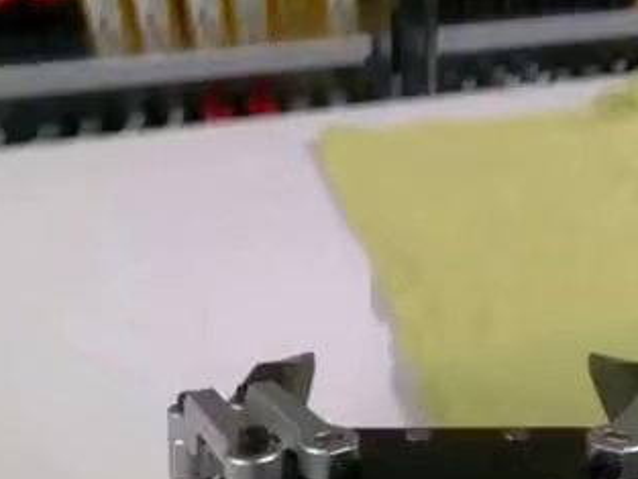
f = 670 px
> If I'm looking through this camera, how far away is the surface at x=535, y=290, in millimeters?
341mm or so.
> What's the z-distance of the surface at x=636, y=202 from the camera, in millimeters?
Estimated at 406mm.
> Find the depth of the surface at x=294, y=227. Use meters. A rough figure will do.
Maybe 0.41m.
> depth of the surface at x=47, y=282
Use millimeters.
383mm from the camera.
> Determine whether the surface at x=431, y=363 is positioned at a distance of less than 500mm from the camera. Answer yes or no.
Yes.
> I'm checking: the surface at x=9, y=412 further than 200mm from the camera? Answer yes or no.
Yes.
